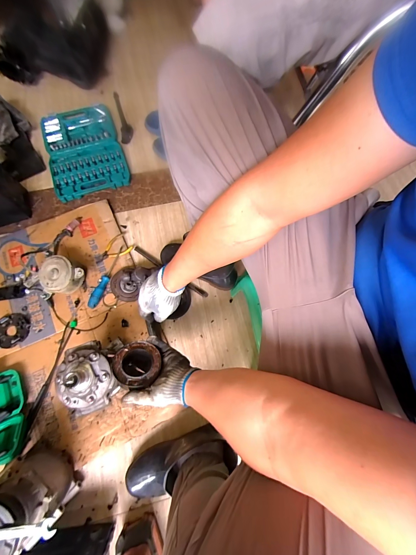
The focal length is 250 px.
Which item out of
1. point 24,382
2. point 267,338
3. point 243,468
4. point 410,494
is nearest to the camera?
point 410,494

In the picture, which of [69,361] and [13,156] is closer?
[69,361]

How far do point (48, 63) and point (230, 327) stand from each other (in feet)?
4.070

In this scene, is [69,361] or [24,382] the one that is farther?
[24,382]

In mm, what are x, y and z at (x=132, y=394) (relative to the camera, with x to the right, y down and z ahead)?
(-141, 219, 460)

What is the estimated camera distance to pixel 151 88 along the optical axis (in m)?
1.076

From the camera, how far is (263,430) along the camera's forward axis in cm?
25.7

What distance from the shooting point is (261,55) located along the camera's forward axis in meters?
0.434

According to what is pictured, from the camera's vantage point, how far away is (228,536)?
22.7 cm

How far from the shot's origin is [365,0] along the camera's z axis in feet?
1.367

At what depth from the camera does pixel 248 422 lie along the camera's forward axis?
0.275m

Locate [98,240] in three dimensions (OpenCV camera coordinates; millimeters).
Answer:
(-345, -117, 770)

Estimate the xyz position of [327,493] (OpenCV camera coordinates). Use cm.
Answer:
(9.1, 16.3, 18.6)

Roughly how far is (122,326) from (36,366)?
0.241 meters

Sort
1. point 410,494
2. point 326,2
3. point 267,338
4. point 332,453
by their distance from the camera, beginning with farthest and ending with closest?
1. point 326,2
2. point 267,338
3. point 332,453
4. point 410,494

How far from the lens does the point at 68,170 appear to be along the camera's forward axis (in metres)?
0.834

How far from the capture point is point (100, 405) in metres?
0.518

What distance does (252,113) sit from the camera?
1.103 ft

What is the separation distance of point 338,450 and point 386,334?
140 mm

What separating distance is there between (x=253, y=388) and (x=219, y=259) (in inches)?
7.36

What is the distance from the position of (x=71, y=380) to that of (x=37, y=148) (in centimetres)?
83.1

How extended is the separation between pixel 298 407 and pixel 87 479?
622 millimetres

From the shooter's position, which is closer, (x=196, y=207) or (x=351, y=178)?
(x=351, y=178)
